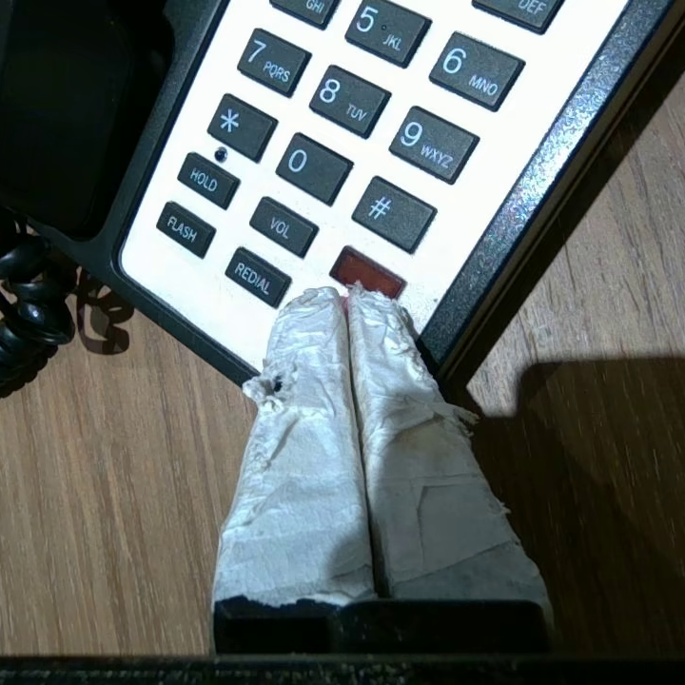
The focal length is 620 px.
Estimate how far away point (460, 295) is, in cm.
11.8
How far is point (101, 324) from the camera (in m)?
0.191
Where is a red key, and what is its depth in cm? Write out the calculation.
Location: (368, 270)
Edge pixels: (336, 259), (398, 295)
Size in pixels = √((398 − 336)² + (295 − 259)²) = 72 px
Physical size ≈ 1.5 cm
Distance from the camera = focal length × physical size ÷ size in pixels = 620 × 1.5 ÷ 72 = 12.9 cm
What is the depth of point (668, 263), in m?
0.139
